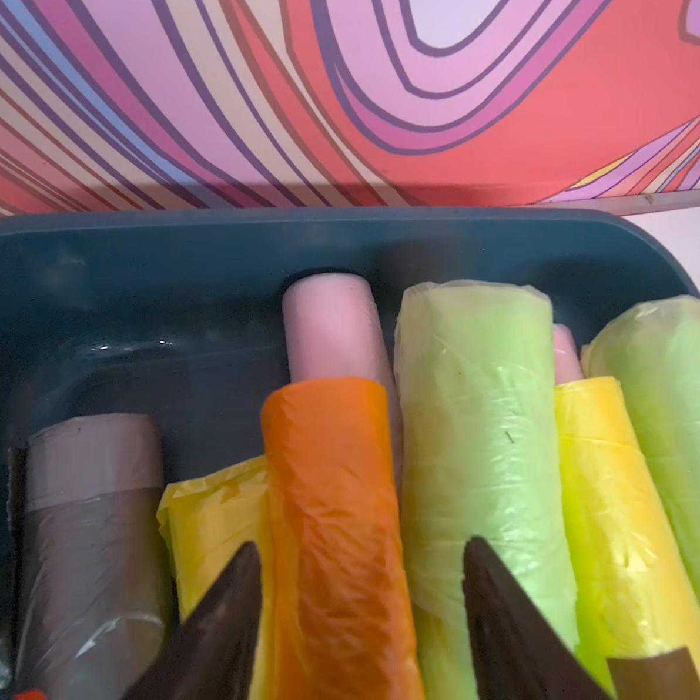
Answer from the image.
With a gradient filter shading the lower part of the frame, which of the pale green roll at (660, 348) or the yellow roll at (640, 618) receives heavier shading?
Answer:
The yellow roll.
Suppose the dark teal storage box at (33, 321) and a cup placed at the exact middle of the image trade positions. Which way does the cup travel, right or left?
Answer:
Left.
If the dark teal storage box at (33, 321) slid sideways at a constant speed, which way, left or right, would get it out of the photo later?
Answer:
Right.
